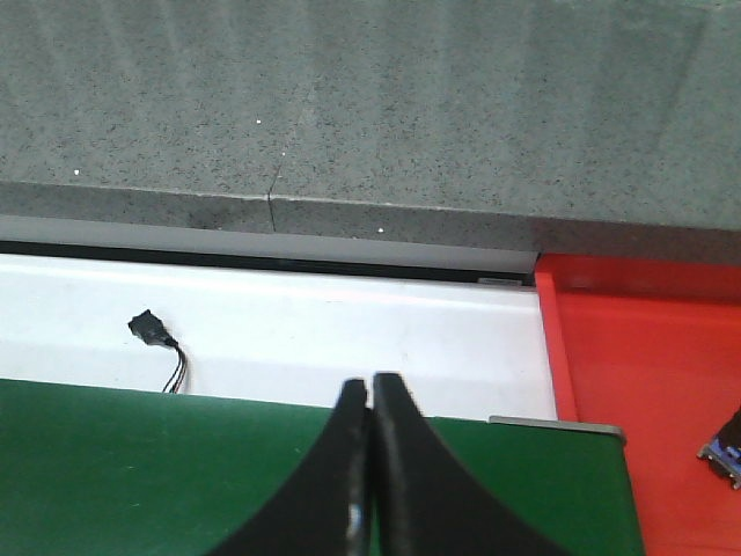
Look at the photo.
Is the small black plug located at x=145, y=327 leftward or rightward of the gripper?
=> Left, no doubt.
Estimate how much forward motion is left before the fingertips draw even with the small black plug located at x=145, y=327. Answer in centimetres. A rough figure will do.
=> 33 cm in the pointing direction.
